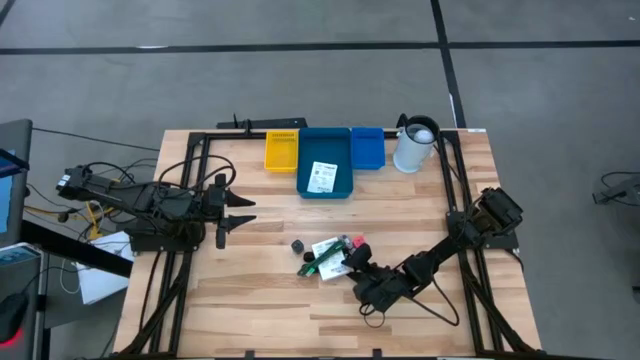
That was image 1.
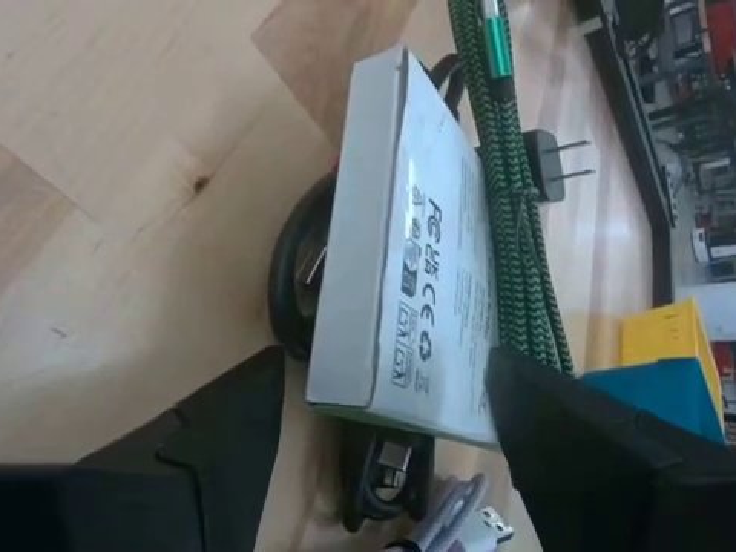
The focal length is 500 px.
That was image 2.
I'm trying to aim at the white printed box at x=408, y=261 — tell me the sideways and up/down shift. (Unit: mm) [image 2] 4 mm right, then 23 mm up
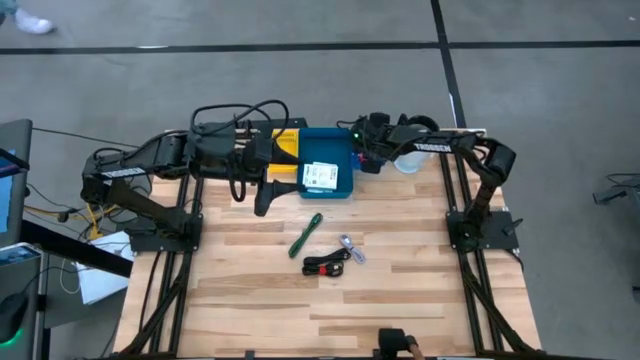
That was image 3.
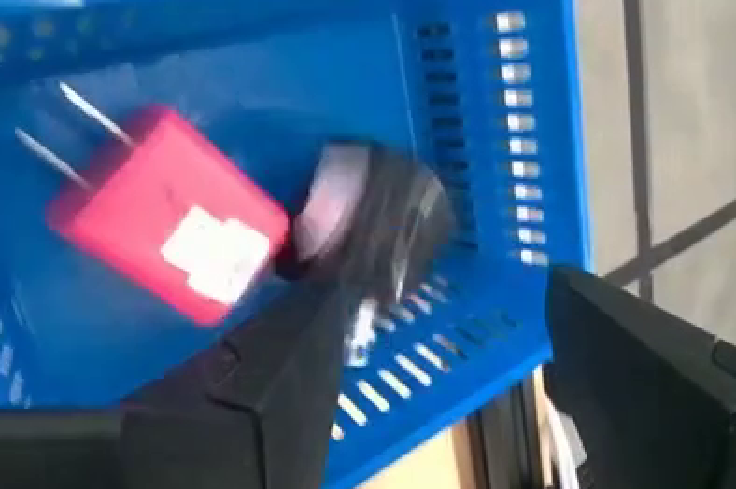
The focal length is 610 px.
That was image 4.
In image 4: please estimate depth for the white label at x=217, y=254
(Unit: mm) about 131 mm
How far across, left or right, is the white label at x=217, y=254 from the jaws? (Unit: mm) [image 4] 48 mm left
